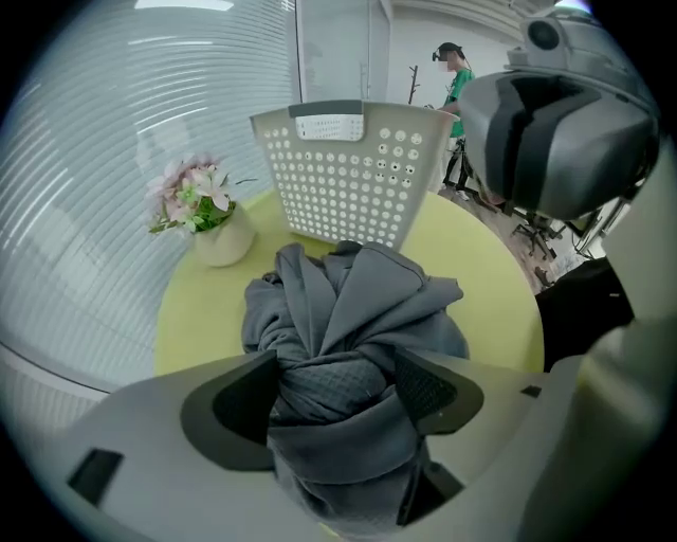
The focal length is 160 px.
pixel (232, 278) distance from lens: 25.4 centimetres
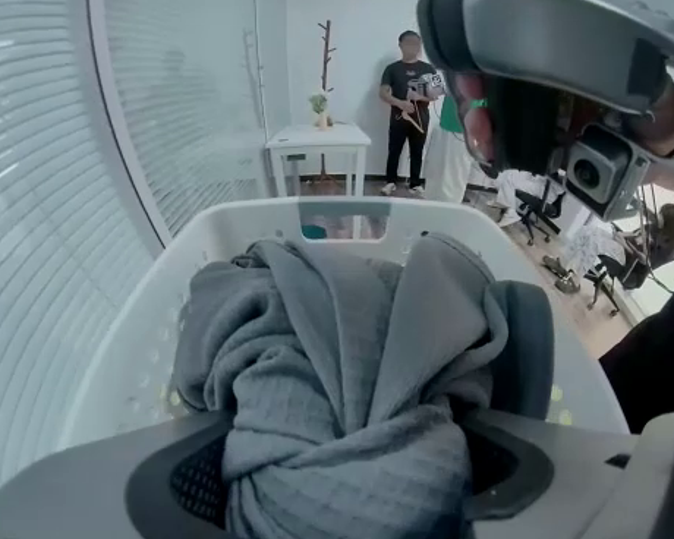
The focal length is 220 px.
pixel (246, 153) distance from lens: 97.5 centimetres
